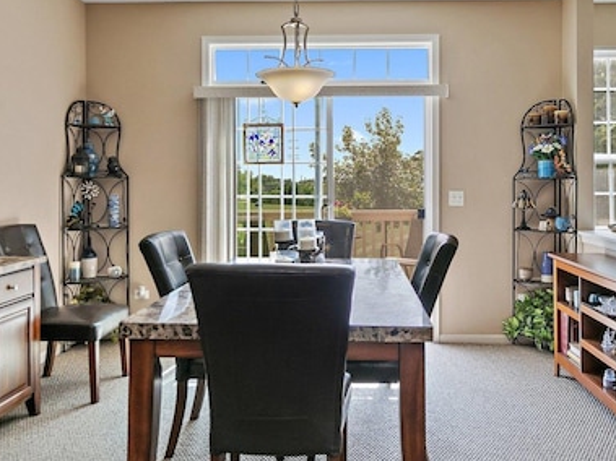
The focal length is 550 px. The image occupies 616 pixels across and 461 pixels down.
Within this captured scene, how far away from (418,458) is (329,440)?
1.08 ft

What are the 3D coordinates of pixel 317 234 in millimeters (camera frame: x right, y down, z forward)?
(57, 17, 3047)

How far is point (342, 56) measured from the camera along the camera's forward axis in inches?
171

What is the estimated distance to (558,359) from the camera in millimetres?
3561

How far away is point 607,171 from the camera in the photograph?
14.3ft

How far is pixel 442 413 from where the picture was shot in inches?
120

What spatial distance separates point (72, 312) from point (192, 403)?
2.99 ft

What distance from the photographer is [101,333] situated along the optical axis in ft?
10.6

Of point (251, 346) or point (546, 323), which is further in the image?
point (546, 323)

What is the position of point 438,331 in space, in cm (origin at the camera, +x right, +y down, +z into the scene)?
(103, 79, 436)

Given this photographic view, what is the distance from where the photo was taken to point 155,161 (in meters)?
4.42

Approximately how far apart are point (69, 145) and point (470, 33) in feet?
10.6

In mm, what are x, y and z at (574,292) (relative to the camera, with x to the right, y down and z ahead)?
(1665, 386, 3399)

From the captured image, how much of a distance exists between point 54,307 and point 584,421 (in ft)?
10.2

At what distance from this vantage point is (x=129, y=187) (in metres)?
4.44

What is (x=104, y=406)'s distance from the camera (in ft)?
10.6

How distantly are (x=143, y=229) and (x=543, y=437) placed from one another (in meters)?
3.18

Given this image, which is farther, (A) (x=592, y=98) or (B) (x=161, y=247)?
(A) (x=592, y=98)

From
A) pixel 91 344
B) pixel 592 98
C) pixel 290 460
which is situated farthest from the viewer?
pixel 592 98

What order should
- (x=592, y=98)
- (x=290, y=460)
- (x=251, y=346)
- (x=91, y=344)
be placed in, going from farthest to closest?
(x=592, y=98) → (x=91, y=344) → (x=290, y=460) → (x=251, y=346)

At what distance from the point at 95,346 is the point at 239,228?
160cm

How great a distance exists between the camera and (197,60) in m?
4.34

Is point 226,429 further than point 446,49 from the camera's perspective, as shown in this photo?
No
